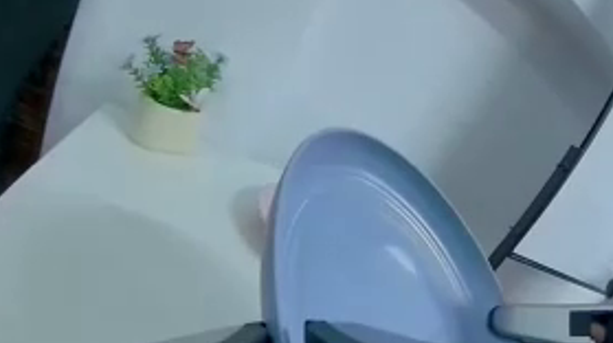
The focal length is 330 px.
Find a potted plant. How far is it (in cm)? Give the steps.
Location: (174, 78)
Edges: (146, 145), (183, 39)
Span in pixels = sqrt((183 - 146)^2 + (145 - 39)^2) = 112 px
Actual span ≈ 17.9 cm
Distance from the camera = focal length * actual span / span in pixels = 330 * 17.9 / 112 = 52.7 cm
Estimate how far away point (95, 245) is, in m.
0.306
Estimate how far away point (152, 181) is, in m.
0.452
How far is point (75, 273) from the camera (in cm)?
26.6
